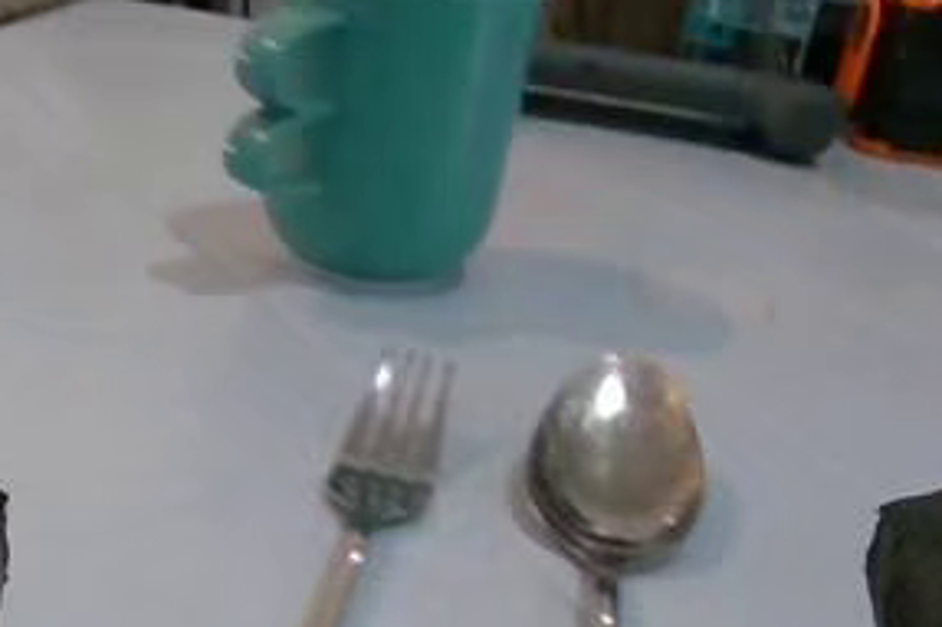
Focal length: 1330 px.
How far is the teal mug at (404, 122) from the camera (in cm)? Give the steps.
Actual span: about 8.1 cm
Opposite edges: (244, 87), (507, 146)
Span in pixels = sqrt((507 - 244)^2 + (146 - 87)^2) = 270 px
Distance from the camera = focal length * actual span / span in pixels = 1330 * 8.1 / 270 = 39.9 cm
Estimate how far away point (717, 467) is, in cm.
33.0
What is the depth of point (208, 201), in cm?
47.3
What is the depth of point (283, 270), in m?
0.421
